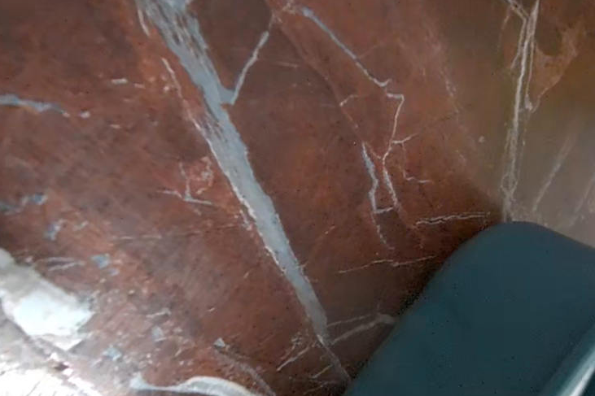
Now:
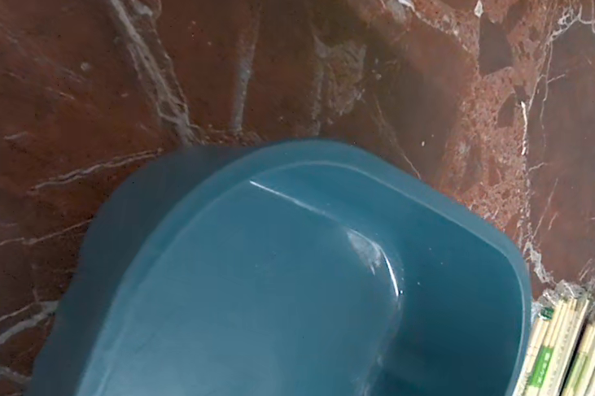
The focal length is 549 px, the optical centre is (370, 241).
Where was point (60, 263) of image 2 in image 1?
[401, 286]
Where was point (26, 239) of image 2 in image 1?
[393, 261]
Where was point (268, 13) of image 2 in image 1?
[587, 124]
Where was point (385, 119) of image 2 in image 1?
out of view
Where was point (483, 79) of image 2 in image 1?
out of view
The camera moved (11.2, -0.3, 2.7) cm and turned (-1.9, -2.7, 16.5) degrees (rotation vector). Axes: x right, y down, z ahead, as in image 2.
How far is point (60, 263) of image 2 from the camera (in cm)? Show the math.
Match in image 1: (401, 286)
Lens distortion: small
Corrected for the turn = (401, 286) rotated by (1.9, 2.7, -16.5) degrees = (436, 254)
Disparity in x = 436 − 60 = 376 px
Pixels from centre = 436 − 370 = 66 px
Depth = (focal length × move right − pixels from centre × move ahead) / disparity = (549 × 11.2 − 66 × 2.7) / 376 = (6148.8 − 178.2) / 376 = 5970.6 / 376 = 15.9 cm
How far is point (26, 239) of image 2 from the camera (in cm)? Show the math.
Match in image 1: (393, 261)
Lens distortion: small
Corrected for the turn = (393, 261) rotated by (1.9, 2.7, -16.5) degrees = (421, 232)
Disparity in x = 421 − 26 = 395 px
Pixels from centre = 421 − 370 = 51 px
Depth = (focal length × move right − pixels from centre × move ahead) / disparity = (549 × 11.2 − 51 × 2.7) / 395 = (6148.8 − 137.7) / 395 = 6011.1 / 395 = 15.2 cm
